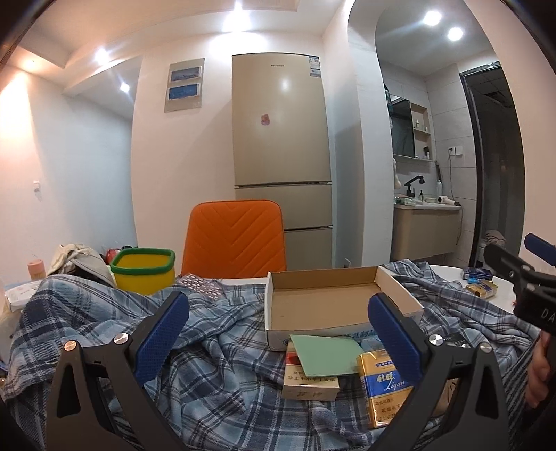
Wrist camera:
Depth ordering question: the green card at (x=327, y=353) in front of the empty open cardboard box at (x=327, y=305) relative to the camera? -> yes
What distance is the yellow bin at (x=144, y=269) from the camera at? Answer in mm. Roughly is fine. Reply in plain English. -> About 333 millimetres.
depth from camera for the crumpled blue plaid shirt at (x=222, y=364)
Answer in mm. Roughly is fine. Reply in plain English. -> Its depth is about 207 millimetres.
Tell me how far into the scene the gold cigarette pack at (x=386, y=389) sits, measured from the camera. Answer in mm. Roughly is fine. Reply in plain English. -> I'd say 143 millimetres.
